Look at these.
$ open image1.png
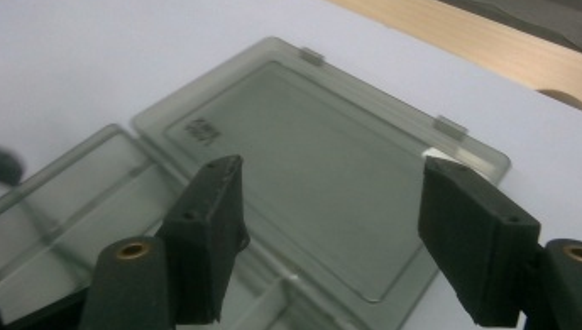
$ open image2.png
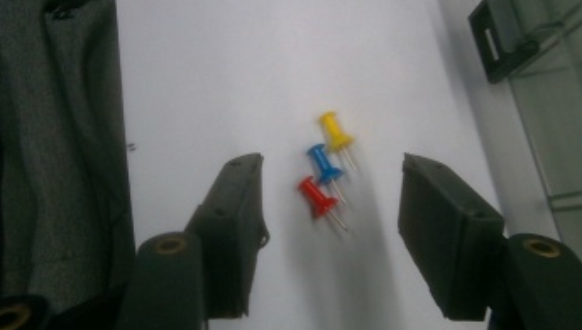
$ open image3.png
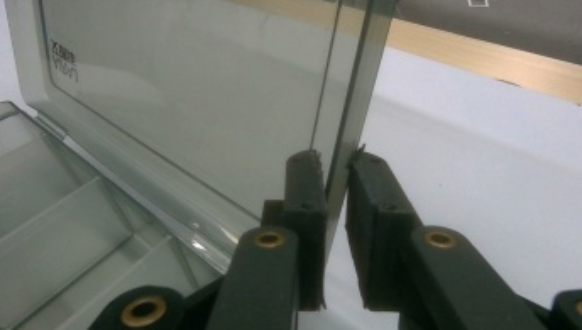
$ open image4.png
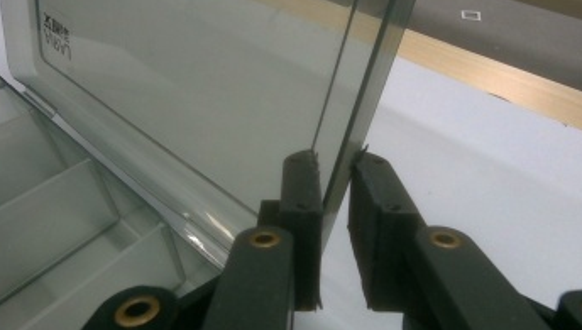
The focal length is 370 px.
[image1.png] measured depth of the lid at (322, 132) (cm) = 26
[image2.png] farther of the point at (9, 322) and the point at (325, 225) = point at (325, 225)
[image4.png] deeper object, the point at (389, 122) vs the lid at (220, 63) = point at (389, 122)
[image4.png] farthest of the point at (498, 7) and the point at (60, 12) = point at (498, 7)
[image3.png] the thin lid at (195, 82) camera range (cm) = 13
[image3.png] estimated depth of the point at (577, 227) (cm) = 17
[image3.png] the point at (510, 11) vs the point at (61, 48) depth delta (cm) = 165
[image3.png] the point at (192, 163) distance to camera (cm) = 15
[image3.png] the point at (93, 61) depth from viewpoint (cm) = 17
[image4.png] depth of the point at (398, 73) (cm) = 28
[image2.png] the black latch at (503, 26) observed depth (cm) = 11
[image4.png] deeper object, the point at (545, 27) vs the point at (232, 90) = point at (545, 27)
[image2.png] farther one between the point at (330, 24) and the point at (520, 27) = point at (330, 24)
